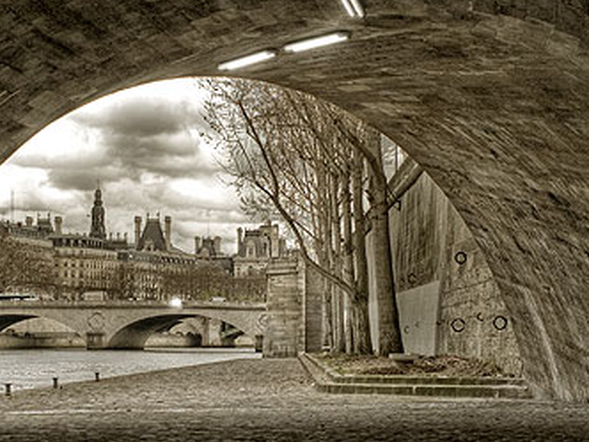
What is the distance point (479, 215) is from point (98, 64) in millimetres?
9780

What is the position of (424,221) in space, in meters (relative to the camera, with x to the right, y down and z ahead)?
(3.68, 0.03, 29.63)

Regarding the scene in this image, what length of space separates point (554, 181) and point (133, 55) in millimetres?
6977

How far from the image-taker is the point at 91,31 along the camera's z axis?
10.4 meters

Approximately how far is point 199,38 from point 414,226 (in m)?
20.8

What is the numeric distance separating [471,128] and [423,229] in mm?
14318

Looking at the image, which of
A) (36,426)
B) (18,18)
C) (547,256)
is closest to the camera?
(18,18)

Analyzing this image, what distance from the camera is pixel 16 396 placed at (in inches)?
861

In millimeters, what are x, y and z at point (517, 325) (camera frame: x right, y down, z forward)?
(4455, 2129, 20948)

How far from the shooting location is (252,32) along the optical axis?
1155 cm

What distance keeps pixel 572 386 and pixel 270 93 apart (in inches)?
538

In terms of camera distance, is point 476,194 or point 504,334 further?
point 504,334

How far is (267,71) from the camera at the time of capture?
14.4m

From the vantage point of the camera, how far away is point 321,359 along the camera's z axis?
31.8 meters

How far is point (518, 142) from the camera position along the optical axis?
599 inches

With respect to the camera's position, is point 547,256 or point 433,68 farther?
point 547,256

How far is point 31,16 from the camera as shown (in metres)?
9.48

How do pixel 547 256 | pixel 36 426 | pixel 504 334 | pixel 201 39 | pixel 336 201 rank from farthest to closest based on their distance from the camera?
pixel 336 201
pixel 504 334
pixel 547 256
pixel 36 426
pixel 201 39

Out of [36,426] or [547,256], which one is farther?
[547,256]

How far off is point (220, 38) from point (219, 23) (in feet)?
2.05

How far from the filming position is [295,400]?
19.8 meters

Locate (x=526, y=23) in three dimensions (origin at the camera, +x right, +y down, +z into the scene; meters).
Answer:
(2.16, -1.84, 10.00)

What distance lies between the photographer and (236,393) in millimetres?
22593
